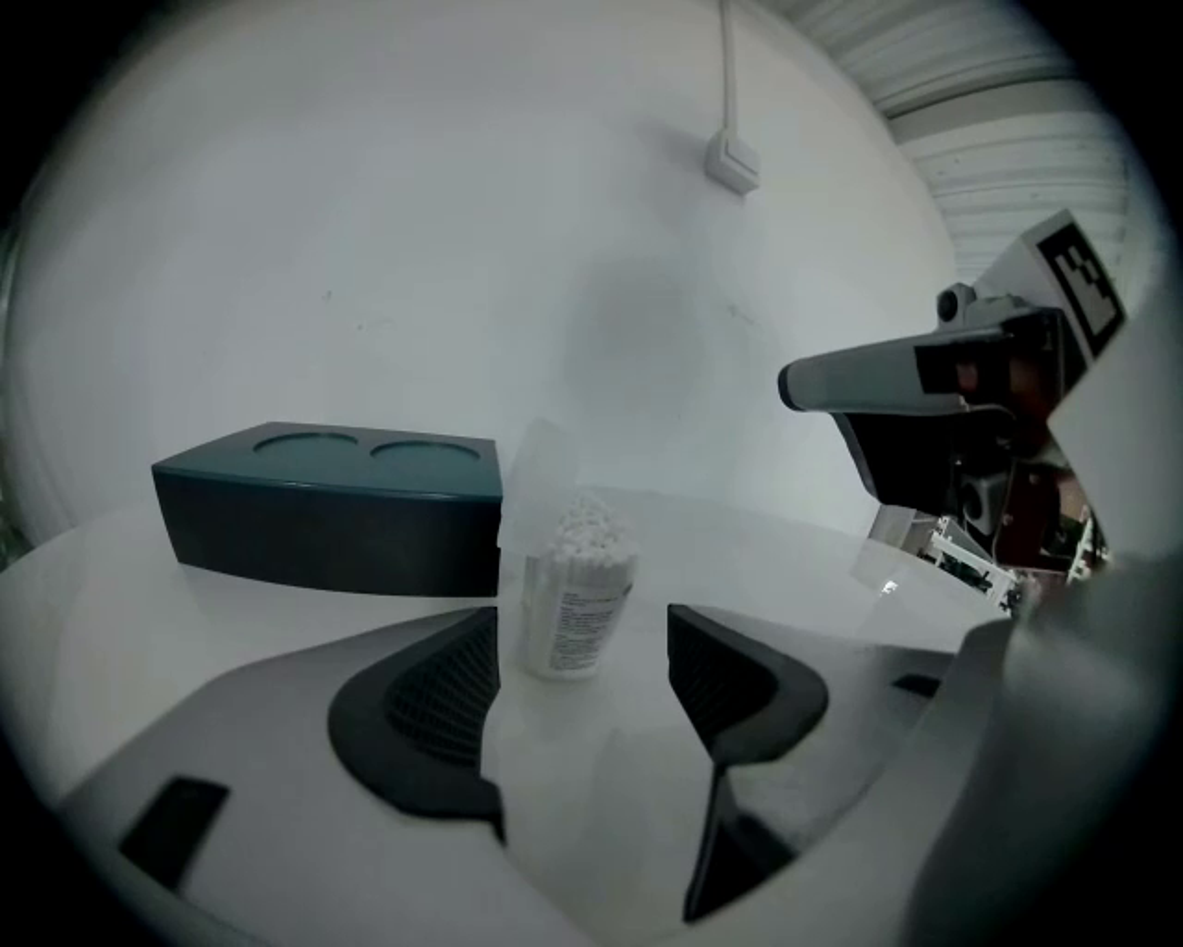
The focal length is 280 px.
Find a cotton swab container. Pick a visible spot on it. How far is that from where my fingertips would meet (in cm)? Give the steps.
Where the fingertips would meet: at (611, 601), depth ≈ 11.0 cm
Cotton swab container: at (581, 583), depth ≈ 9.9 cm
Forward = object depth - fingertip depth = 9.9 - 11.0 = -1.1 cm
Right of the fingertips ≈ -1.2 cm
Down from the fingertips ≈ -1.2 cm
Straight-line distance = sqrt(forward^2 + right^2 + down^2) = sqrt((-1.1)^2 + (-1.2)^2 + (-1.2)^2) = 2.0 cm
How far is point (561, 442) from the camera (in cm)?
37.0
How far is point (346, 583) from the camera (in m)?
0.129
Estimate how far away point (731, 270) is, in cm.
35.7
